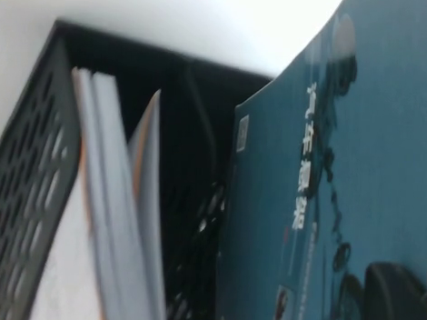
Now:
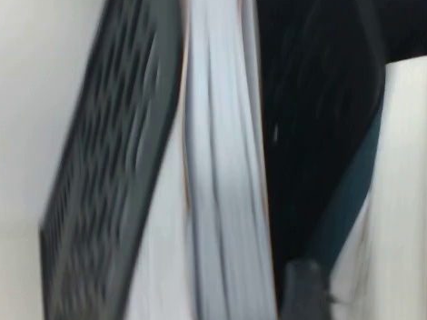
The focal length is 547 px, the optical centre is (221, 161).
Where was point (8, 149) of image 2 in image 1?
out of view
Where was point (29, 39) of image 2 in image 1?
out of view
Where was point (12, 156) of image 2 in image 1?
out of view
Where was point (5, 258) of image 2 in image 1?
out of view
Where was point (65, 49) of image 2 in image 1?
out of view
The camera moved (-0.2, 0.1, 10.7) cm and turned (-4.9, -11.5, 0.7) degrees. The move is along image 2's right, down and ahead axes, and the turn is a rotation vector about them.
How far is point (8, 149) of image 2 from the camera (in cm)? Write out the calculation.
In image 1: out of view, so can't triangulate
Depth by eye ≈ 34.5 cm
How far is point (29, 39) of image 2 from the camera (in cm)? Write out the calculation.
In image 1: out of view, so can't triangulate
Depth by eye ≈ 27.7 cm
